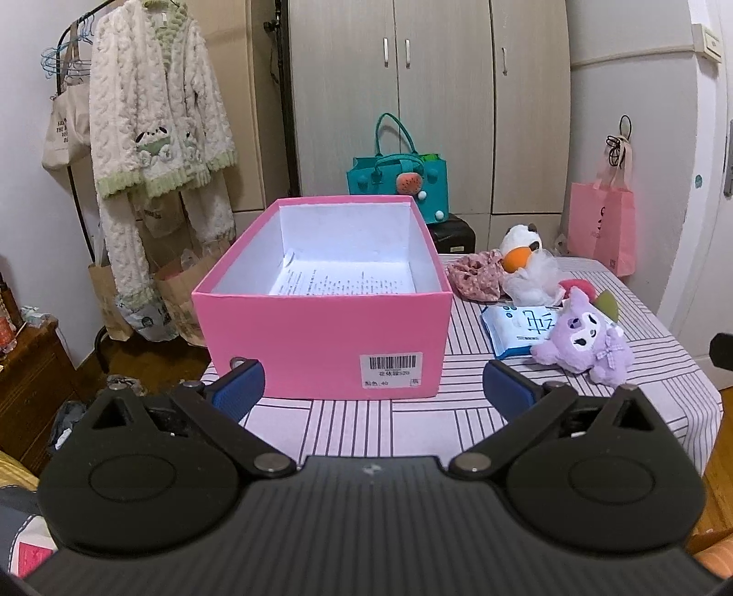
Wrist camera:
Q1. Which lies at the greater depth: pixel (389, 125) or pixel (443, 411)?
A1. Pixel (389, 125).

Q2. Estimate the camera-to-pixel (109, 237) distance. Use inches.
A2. 29.4 inches.

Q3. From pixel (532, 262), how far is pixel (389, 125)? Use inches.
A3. 33.5 inches.

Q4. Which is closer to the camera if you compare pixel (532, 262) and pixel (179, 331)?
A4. Pixel (532, 262).

